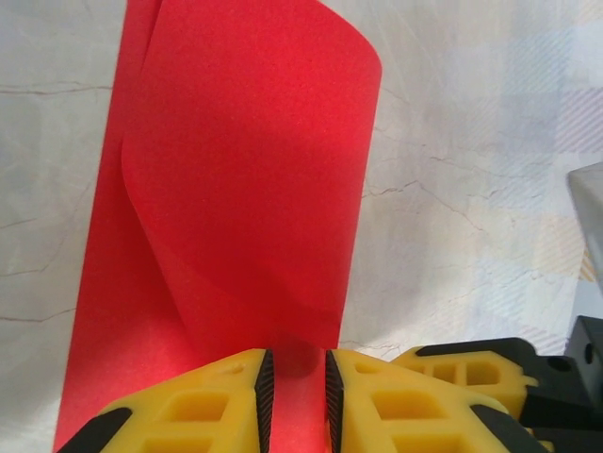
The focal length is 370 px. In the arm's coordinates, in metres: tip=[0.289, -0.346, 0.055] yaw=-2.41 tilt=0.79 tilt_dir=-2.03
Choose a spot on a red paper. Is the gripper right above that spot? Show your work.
Red paper: pixel (233, 162)
Where the gripper would land: (222, 323)
Gap right in the image ≈ 0.006 m
Gap up in the image ≈ 0.050 m
Image right, in the arm's axes = (cos(yaw), sin(yaw)) = (cos(-2.41), sin(-2.41)) = (-0.744, -0.668)
Image up, in the arm's axes = (-sin(yaw), cos(yaw)) = (0.668, -0.744)
Move = gap right · image right + gap up · image up = 0.006 · (-0.744, -0.668) + 0.050 · (0.668, -0.744) = (0.029, -0.041) m
Target = tip + move = (0.289, -0.346) + (0.029, -0.041) = (0.318, -0.387) m
Distance to move = √(0.029² + (-0.041)²) = 0.050 m
Lined up (within 0.02 m)? 0.050 ≥ 0.02, so no
